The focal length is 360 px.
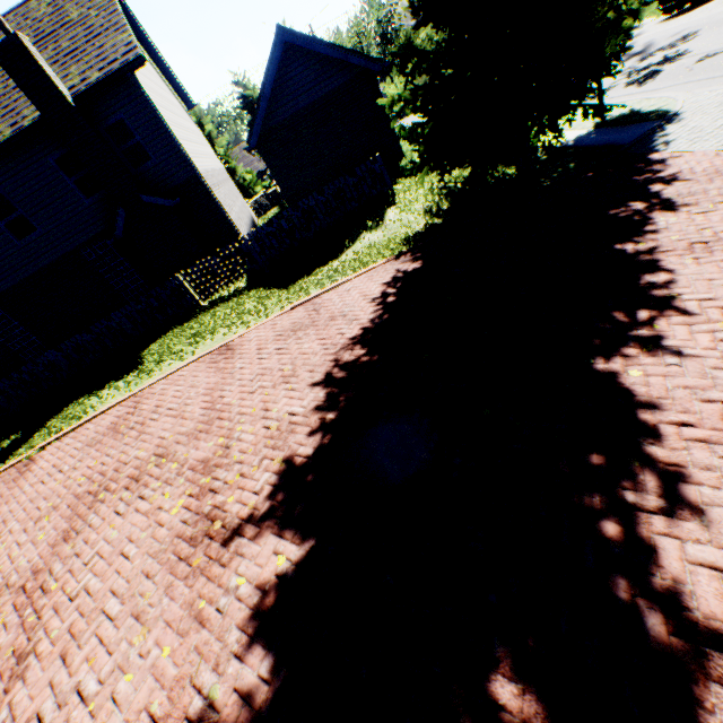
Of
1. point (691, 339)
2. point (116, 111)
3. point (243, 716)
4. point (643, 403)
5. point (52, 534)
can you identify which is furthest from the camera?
point (116, 111)

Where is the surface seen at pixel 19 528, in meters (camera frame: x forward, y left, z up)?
(6.59, 6.23, -3.04)

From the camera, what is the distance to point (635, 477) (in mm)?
3096

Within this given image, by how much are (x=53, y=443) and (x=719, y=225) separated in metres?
14.6

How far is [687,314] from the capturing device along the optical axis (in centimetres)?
438

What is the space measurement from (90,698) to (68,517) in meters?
3.62

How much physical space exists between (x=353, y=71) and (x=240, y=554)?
627 inches

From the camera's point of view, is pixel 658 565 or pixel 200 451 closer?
pixel 658 565

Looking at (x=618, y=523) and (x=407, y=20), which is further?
(x=407, y=20)

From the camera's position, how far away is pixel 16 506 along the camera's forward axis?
7359 mm

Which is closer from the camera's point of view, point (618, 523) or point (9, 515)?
point (618, 523)

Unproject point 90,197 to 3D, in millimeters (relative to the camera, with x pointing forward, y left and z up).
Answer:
(13289, 9946, 6042)

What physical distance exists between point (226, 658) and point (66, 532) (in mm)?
4385

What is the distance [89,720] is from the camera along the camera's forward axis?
328 centimetres

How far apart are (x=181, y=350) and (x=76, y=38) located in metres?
12.2

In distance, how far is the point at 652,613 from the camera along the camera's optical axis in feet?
7.83

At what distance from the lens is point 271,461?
5016 millimetres

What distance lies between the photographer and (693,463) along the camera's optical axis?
3016 mm

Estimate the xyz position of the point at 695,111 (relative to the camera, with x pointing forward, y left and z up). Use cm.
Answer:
(971, -897, 672)

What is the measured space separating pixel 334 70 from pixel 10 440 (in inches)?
642

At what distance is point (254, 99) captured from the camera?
33.9m

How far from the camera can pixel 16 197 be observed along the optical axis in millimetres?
12789

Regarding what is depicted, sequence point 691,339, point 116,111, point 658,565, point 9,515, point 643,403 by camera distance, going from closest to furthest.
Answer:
point 658,565
point 643,403
point 691,339
point 9,515
point 116,111
